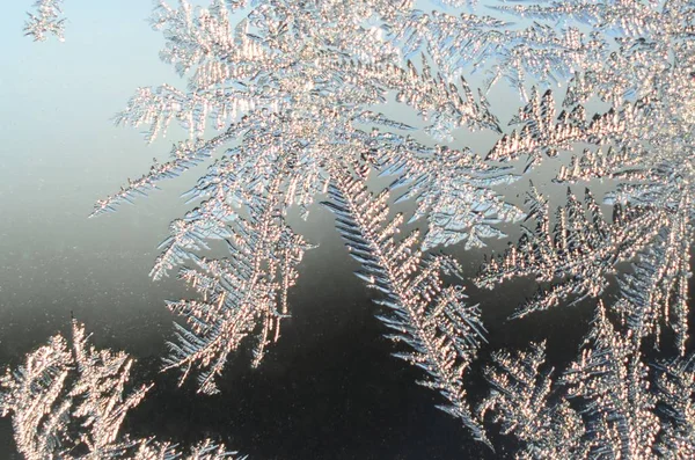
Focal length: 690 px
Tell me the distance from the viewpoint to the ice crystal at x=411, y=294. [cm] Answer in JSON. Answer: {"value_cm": 7.8}
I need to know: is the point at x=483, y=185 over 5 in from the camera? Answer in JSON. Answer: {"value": false}
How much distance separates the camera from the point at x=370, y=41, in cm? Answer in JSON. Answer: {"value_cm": 7.9}
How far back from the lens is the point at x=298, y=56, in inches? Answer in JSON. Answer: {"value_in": 3.1}
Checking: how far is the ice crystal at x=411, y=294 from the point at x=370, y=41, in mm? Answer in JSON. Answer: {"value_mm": 29}
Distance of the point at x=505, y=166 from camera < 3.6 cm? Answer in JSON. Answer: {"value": false}
